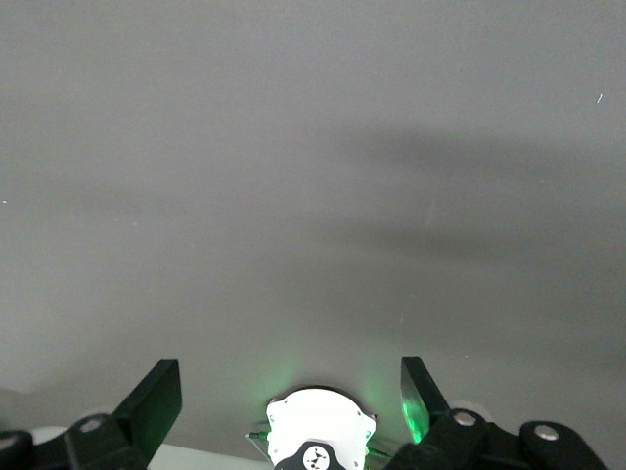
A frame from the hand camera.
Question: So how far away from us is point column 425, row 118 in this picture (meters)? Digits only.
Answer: 0.395

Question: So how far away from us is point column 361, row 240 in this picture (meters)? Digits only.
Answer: 0.476

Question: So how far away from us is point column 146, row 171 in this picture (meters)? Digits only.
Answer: 0.467

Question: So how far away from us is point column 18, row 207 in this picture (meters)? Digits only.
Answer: 0.519

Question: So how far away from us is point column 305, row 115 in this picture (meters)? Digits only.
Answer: 0.409

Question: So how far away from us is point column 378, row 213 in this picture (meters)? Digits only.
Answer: 0.454

